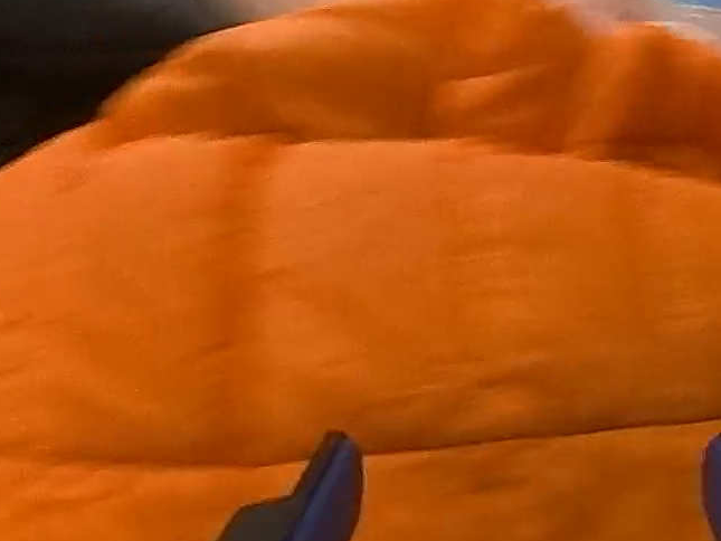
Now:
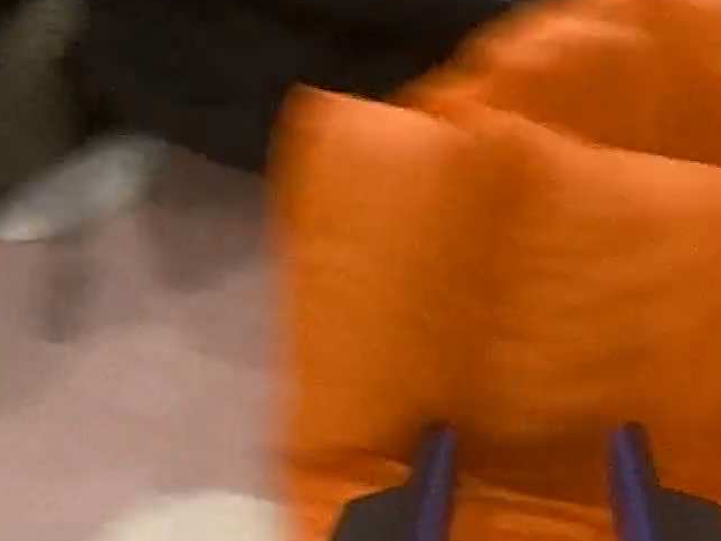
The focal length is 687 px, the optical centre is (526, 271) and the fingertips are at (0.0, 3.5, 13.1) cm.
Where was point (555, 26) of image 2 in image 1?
[150, 82]
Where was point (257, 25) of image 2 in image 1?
out of view
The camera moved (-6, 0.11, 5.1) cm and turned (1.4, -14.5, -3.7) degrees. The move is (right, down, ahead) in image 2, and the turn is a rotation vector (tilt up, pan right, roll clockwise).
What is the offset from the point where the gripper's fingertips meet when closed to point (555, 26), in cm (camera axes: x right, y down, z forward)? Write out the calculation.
Same point in image 1: (150, 82)
Lens distortion: too large to triangulate
Estimated depth ~ 14.8 cm
Right of the camera ~ 0.6 cm
Down from the camera ~ -5.5 cm
From the fingertips = (right, down, depth) - fingertips = (0.6, -5.5, 14.8) - (0.0, 3.5, 13.1) = (0.6, -9.0, 1.7) cm
Would the fingertips close on that exact spot? no
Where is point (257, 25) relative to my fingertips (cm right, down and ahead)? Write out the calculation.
Same point in image 1: out of view, so can't triangulate
Estimated depth ~ 16.9 cm
Right of the camera ~ -7.4 cm
Down from the camera ~ -6.7 cm
From the fingertips = (right, down, depth) - fingertips = (-7.4, -6.7, 16.9) - (0.0, 3.5, 13.1) = (-7.4, -10.2, 3.8) cm
Would the fingertips close on that exact spot? no
